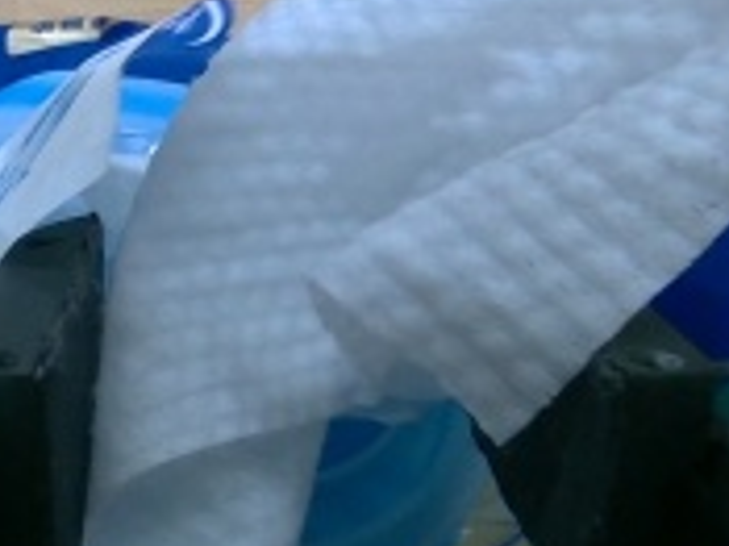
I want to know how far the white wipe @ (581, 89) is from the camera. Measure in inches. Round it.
3
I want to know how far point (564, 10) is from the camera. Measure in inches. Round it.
3
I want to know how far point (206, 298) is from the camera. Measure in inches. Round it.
3
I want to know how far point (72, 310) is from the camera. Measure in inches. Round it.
3
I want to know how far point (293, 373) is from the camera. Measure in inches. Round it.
3
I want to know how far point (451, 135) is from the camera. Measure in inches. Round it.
3
